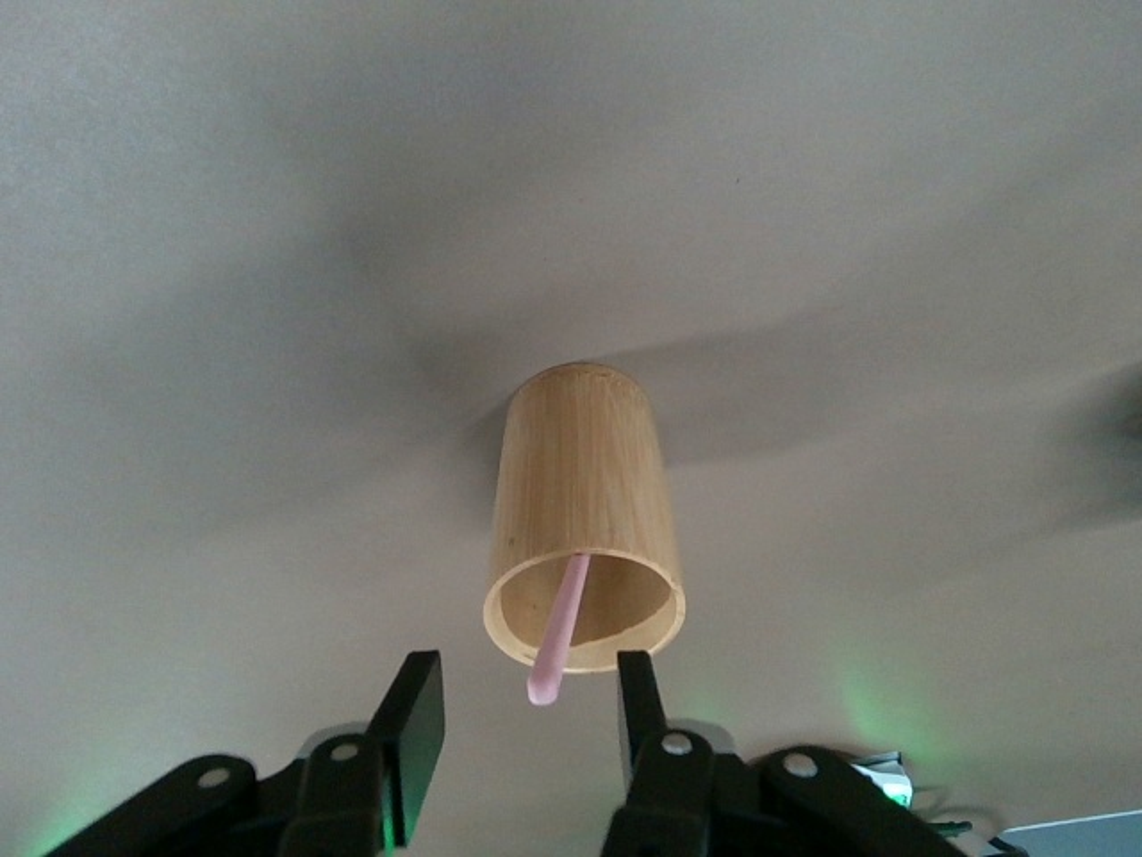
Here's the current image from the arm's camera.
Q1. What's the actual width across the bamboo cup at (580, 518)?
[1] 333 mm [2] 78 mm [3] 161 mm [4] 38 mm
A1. [2]

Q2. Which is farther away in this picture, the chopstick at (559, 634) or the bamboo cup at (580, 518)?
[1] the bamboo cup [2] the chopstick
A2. [1]

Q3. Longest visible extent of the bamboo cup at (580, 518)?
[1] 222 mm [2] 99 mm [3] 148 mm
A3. [3]

